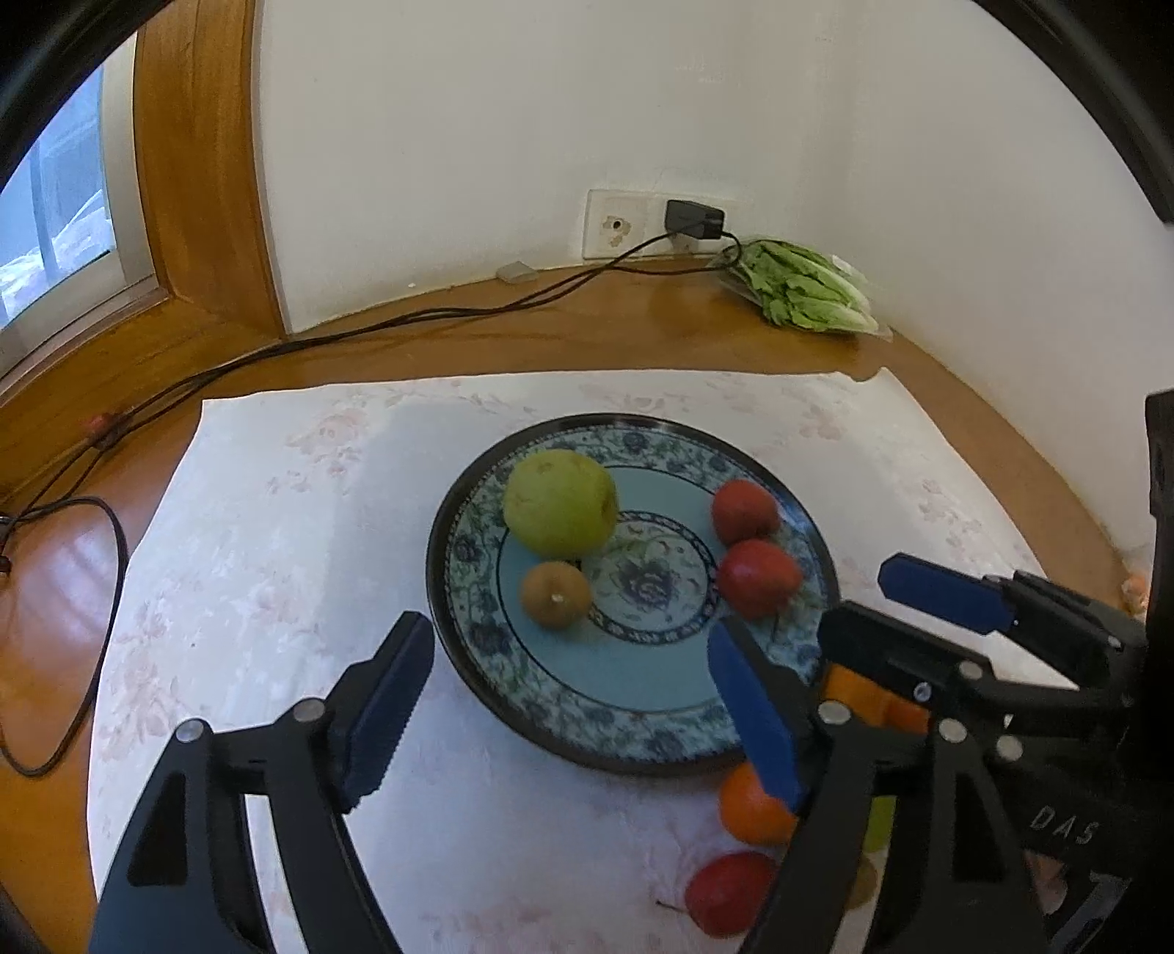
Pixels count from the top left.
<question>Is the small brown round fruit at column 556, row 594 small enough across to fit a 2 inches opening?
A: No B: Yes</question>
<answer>B: Yes</answer>
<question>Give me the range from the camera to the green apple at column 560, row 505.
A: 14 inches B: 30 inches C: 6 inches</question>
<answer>C: 6 inches</answer>
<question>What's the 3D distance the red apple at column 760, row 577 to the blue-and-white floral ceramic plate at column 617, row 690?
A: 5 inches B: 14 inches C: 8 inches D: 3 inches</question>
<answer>D: 3 inches</answer>
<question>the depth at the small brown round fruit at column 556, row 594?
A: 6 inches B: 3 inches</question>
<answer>A: 6 inches</answer>
